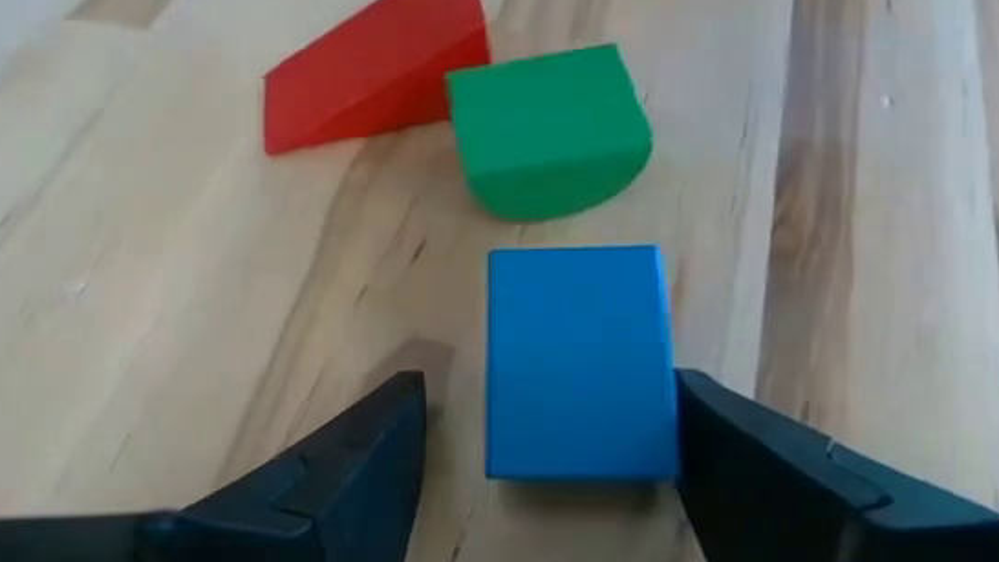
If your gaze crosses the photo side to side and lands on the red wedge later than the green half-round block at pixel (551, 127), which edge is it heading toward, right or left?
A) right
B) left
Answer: B
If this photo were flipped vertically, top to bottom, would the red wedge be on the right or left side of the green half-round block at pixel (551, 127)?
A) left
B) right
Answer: A
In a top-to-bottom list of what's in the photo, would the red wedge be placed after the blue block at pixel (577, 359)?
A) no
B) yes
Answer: A
